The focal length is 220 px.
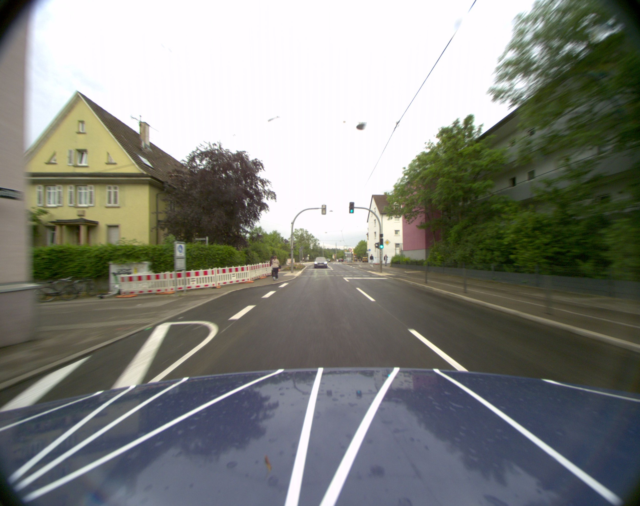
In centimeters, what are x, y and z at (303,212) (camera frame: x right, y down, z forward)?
(-167, -399, 2070)

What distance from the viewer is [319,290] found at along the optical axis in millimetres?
10728

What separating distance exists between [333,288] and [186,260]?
29.3 ft

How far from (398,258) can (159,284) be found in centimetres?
2464

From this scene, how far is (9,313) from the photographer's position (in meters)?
4.27

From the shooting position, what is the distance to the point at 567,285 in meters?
8.95

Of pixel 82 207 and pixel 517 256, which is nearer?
pixel 517 256

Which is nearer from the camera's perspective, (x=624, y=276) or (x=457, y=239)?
(x=624, y=276)

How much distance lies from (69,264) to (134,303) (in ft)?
22.8

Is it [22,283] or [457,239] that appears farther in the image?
[457,239]

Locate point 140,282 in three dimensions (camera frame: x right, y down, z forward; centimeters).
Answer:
(-872, 128, 1087)

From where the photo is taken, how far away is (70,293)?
11100mm

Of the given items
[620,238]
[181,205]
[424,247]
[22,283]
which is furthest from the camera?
[424,247]

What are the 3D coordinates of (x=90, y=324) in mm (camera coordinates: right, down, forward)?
(-6813, 2032, 6618)

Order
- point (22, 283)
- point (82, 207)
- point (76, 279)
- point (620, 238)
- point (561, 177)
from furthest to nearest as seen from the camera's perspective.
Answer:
1. point (82, 207)
2. point (76, 279)
3. point (561, 177)
4. point (620, 238)
5. point (22, 283)

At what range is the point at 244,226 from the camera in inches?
846

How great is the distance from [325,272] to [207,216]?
11446 mm

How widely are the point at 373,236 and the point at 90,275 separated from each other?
4472 centimetres

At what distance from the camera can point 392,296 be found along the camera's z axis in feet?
29.2

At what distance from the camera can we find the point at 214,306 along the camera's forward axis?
814 centimetres

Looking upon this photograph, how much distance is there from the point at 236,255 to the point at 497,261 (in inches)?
646

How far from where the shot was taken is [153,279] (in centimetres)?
1094

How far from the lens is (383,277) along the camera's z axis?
16.6 metres
